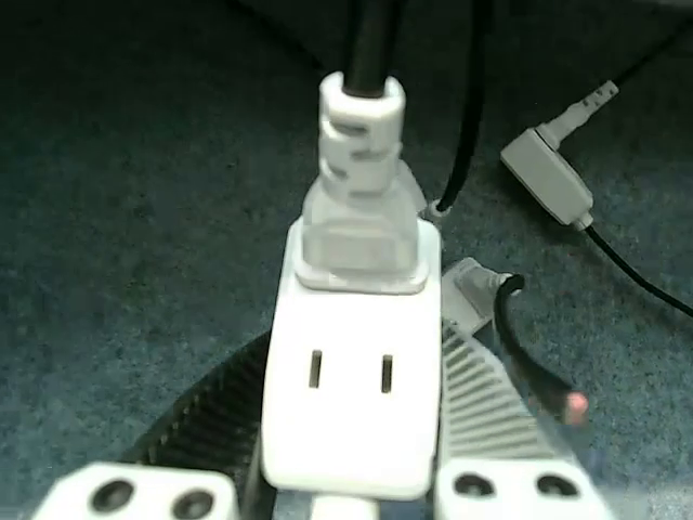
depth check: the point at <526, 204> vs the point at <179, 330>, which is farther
the point at <526, 204>
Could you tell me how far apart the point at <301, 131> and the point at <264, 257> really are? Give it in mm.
about 68mm
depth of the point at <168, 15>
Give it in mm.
about 251mm
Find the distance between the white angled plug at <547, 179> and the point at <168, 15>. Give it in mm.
about 210mm
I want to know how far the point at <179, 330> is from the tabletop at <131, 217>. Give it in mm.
about 59mm
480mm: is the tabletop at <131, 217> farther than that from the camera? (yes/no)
no
